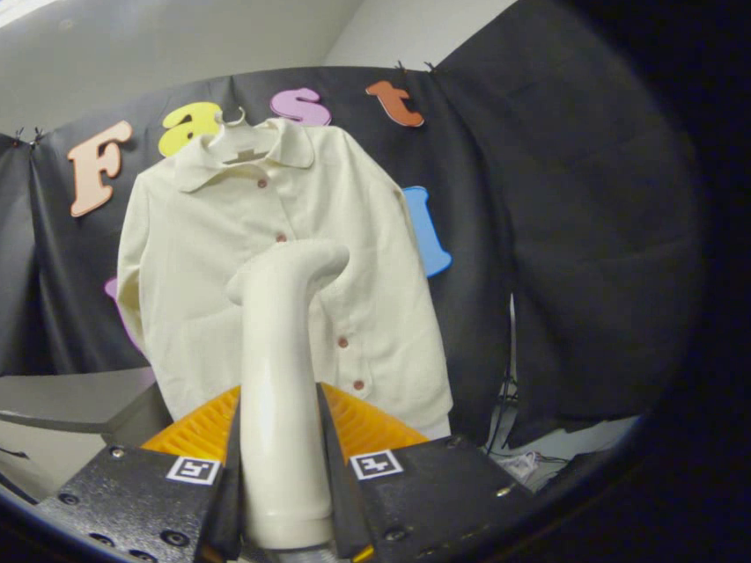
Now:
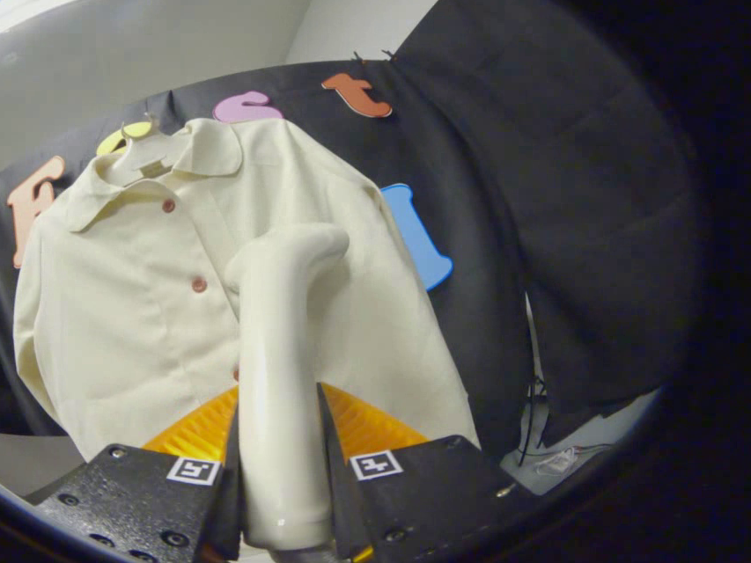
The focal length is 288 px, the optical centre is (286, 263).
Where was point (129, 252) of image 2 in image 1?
[231, 212]
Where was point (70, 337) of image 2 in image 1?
[175, 268]
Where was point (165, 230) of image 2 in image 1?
[258, 200]
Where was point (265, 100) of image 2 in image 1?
[316, 98]
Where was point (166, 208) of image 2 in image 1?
[260, 184]
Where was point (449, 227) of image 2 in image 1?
[454, 228]
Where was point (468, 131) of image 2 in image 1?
[487, 148]
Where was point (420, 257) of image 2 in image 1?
[426, 250]
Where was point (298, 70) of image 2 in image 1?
[345, 73]
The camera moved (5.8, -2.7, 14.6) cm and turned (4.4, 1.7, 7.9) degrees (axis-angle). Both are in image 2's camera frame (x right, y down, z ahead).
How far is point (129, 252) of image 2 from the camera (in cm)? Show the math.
In image 1: (231, 212)
Lens distortion: too large to triangulate
Depth ≈ 25.8 cm
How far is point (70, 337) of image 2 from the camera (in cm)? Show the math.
In image 1: (175, 268)
Lens distortion: too large to triangulate
Depth ≈ 22.0 cm
